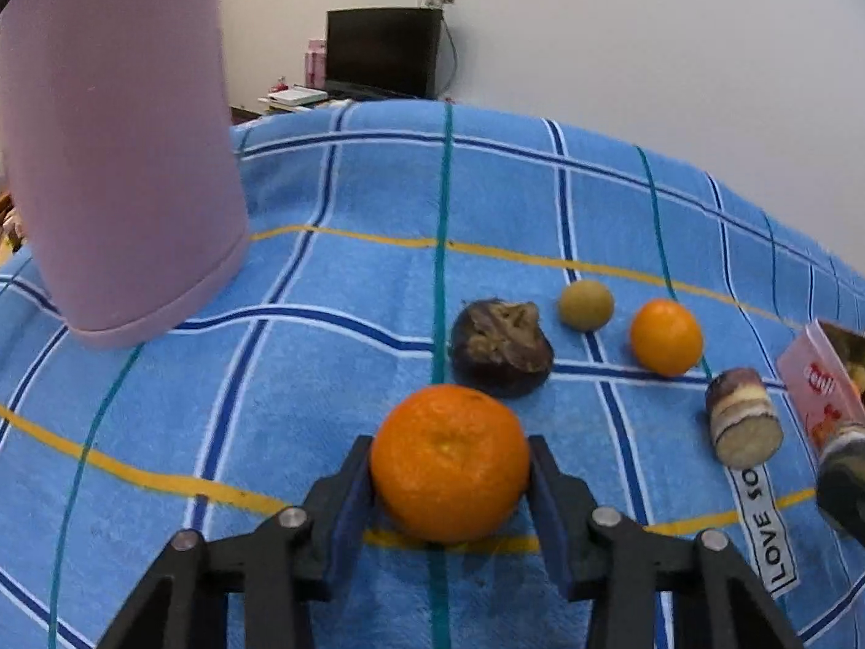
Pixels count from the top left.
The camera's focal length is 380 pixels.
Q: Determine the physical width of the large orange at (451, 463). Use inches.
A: Approximately 1.7 in
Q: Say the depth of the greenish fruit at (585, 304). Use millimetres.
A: Approximately 176 mm
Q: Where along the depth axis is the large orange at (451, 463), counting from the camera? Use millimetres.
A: Approximately 91 mm
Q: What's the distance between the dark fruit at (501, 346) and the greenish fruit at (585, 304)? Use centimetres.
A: Approximately 6.4 cm
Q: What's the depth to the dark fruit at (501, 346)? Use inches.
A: Approximately 5.5 in
